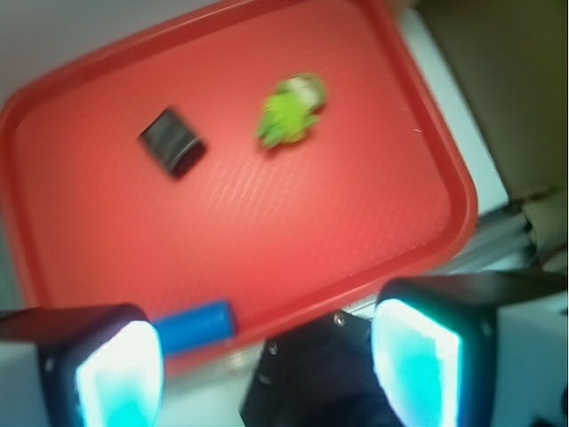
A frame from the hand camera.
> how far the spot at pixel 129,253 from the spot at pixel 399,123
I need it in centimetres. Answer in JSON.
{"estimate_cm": 27.8}
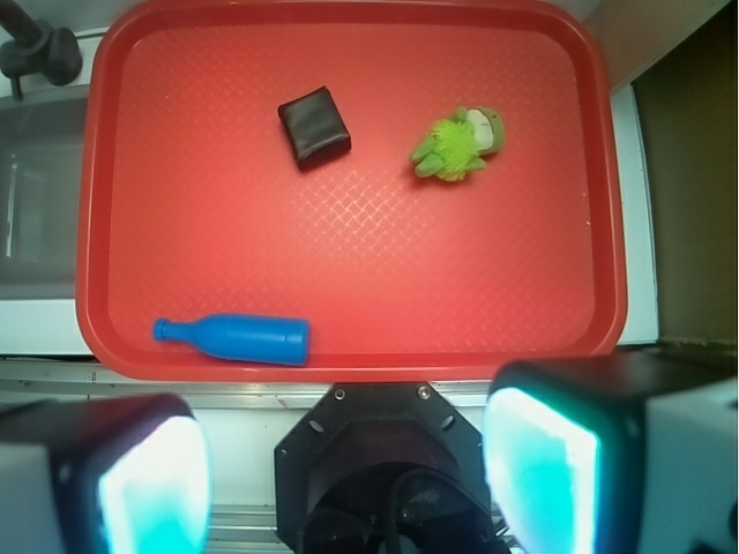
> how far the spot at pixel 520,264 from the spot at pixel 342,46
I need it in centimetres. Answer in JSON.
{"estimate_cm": 22.3}
